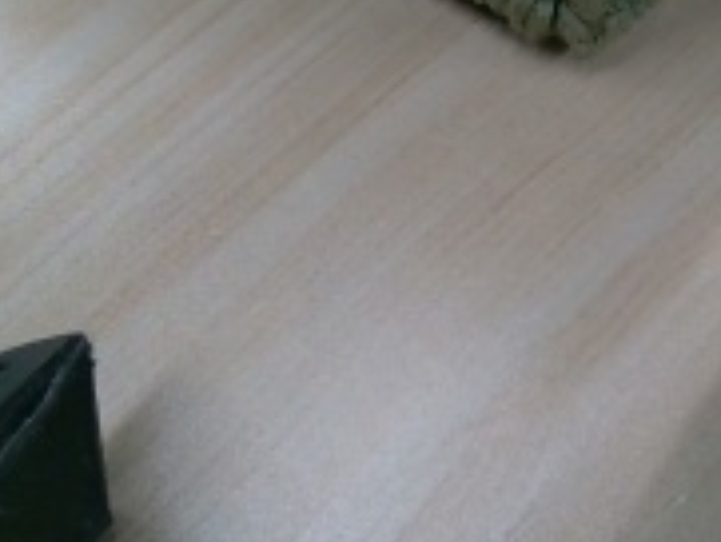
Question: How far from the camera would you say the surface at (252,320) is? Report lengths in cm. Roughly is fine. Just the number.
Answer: 12

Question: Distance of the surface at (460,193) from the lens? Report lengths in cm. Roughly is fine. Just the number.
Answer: 13

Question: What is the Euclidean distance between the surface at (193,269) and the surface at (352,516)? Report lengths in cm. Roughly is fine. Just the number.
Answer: 4

